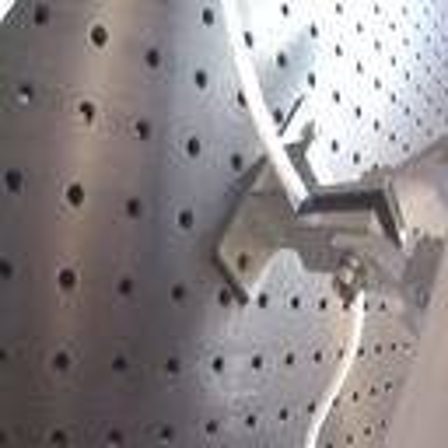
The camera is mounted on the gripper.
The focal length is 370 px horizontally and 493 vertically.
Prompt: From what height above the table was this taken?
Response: ~142 mm.

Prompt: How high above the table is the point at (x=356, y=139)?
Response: ~0 mm.

